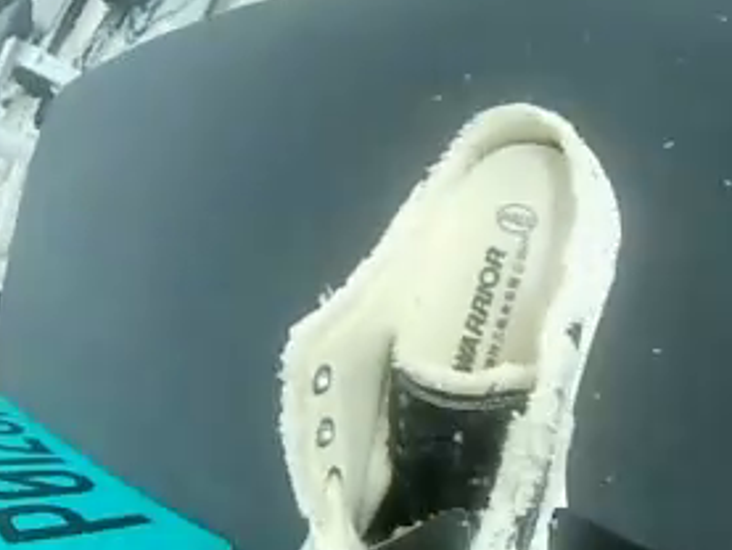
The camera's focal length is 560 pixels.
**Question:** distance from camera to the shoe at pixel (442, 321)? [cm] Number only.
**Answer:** 22.5

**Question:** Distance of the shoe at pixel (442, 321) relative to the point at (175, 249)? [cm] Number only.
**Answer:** 21.8

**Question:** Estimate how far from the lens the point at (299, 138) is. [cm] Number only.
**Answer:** 32.5

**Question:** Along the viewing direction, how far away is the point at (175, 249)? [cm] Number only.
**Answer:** 36.6

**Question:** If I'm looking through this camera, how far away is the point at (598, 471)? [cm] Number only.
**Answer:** 20.3

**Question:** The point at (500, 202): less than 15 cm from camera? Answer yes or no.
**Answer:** No.

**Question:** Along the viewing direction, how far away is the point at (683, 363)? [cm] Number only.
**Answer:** 19.4

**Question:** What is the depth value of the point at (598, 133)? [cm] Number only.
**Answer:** 23.2

